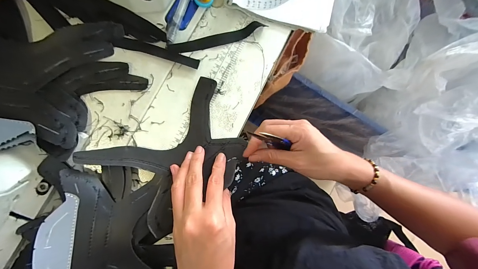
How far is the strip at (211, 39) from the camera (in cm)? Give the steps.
Edge pixels: (172, 51), (267, 25)
Real size ≈ 12.9 cm
Size in pixels = √((267 - 172)² + (51 - 25)²) = 98 px
Focal length ≈ 210 px
Distance = focal length · real size / size in pixels = 210 · 12.9 / 98 = 27.6 cm
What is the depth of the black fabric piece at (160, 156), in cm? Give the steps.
Edge pixels: (75, 163), (215, 80)
Real size ≈ 18.9 cm
Size in pixels = √((215 - 75)² + (163 - 80)²) = 163 px
Distance = focal length · real size / size in pixels = 210 · 18.9 / 163 = 24.3 cm
